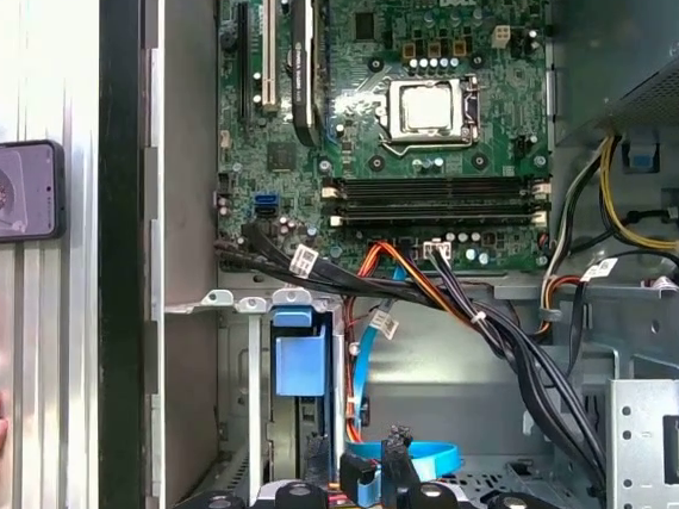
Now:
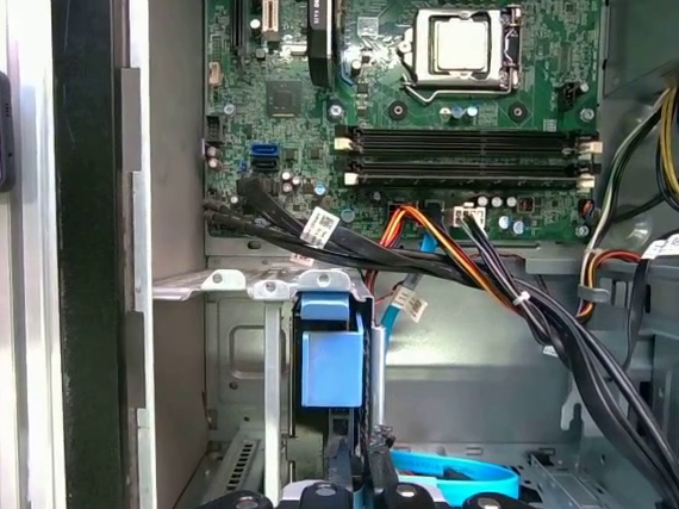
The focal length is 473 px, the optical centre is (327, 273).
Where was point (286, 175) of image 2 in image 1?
[283, 220]
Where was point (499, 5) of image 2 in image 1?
[459, 74]
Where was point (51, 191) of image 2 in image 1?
[93, 237]
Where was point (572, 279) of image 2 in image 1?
[536, 303]
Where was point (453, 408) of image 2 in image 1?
[436, 422]
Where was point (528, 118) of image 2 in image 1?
[489, 166]
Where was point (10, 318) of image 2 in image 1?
[56, 344]
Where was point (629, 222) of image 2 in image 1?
[588, 252]
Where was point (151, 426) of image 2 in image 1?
[162, 408]
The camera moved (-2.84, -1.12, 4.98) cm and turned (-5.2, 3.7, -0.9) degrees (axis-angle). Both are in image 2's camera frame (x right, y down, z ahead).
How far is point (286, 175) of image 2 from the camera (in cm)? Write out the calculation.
Match in image 1: (283, 220)
Lens distortion: small
Corrected for the turn = (283, 220) rotated by (5.2, -3.7, 0.9) degrees = (252, 174)
Parallax in x = 252 - 286 = -34 px
Pixels from centre = 252 - 327 = -75 px
Depth = (focal length * move right - pixels from centre * move ahead) / parallax = (473 * (-2.84) - (-75) * 4.98) / (-34) = (-1343.32 - (-373.5)) / (-34) = -969.82 / (-34) = 28.5 cm
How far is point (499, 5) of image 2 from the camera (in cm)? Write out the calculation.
Match in image 1: (459, 74)
Lens distortion: small
Corrected for the turn = (459, 74) rotated by (5.2, -3.7, 0.9) degrees = (435, 27)
Parallax in x = 435 - 499 = -64 px
Pixels from centre = 435 - 327 = 108 px
Depth = (focal length * move right - pixels from centre * move ahead) / parallax = (473 * (-2.84) - 108 * 4.98) / (-64) = (-1343.32 - 537.84) / (-64) = -1881.16 / (-64) = 29.4 cm
